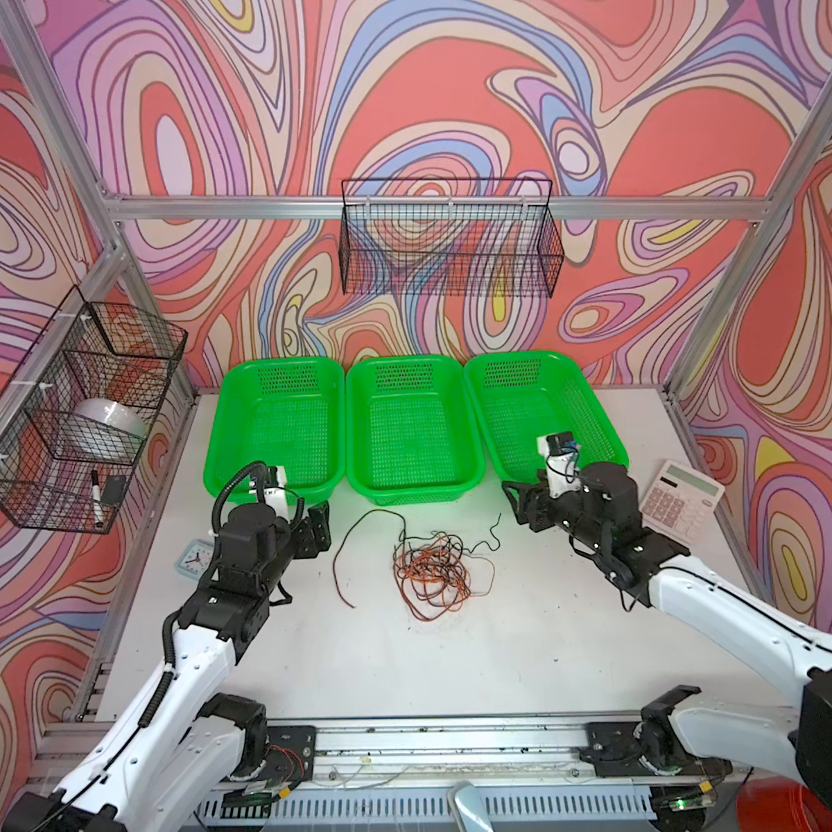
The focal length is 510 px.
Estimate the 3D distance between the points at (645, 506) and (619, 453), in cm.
11.9
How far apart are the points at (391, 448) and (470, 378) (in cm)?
23.4
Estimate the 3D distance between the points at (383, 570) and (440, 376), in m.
0.49
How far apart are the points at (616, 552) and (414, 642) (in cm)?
39.6
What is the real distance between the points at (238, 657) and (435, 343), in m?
0.82
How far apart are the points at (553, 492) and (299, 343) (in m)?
0.71
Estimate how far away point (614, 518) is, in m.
0.63
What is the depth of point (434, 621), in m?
0.87
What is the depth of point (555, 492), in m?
0.74
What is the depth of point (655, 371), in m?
1.28
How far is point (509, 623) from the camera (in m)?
0.88
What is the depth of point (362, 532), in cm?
99.3
